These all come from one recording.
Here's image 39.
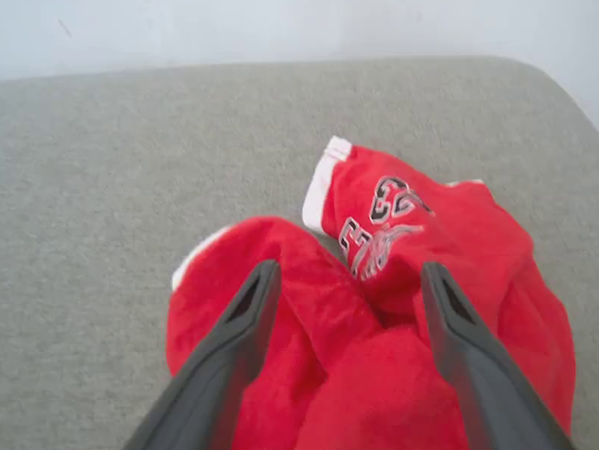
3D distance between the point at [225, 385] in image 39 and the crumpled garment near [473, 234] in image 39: 12.8 centimetres.
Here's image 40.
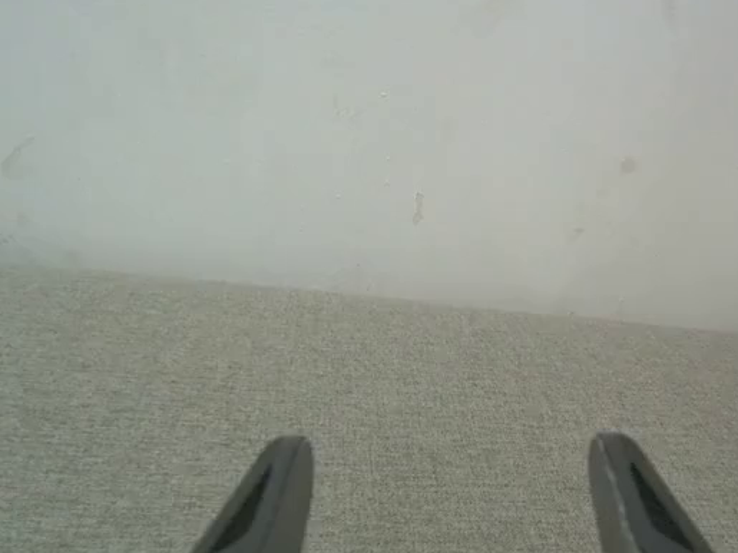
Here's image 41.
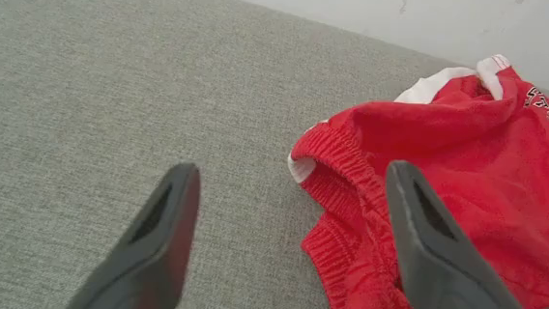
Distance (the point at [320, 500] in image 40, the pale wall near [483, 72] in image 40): 27.6 centimetres.
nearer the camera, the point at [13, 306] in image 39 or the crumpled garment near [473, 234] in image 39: The crumpled garment near [473, 234] in image 39.
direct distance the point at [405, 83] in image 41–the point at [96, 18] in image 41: 23.3 centimetres.
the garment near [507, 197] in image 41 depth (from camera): 23.6 centimetres.
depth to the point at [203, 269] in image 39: 16.5 centimetres.
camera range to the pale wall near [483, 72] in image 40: 40.2 centimetres.
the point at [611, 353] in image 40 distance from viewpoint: 31.6 centimetres.
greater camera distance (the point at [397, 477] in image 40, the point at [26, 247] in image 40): The point at [26, 247] in image 40.
